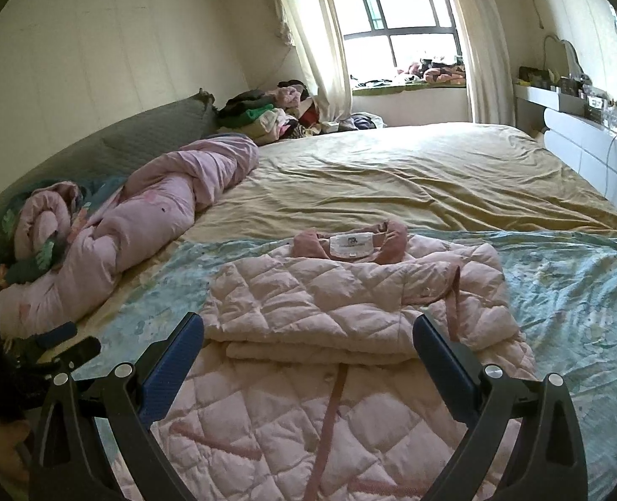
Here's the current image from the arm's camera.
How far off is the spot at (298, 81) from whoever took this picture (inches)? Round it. about 92 inches
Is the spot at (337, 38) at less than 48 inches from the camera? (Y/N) N
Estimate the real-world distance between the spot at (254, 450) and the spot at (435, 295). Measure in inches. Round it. about 12 inches
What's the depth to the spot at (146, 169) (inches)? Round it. about 35 inches
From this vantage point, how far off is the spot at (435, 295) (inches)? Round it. about 12 inches
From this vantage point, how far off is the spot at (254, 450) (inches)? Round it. about 9 inches
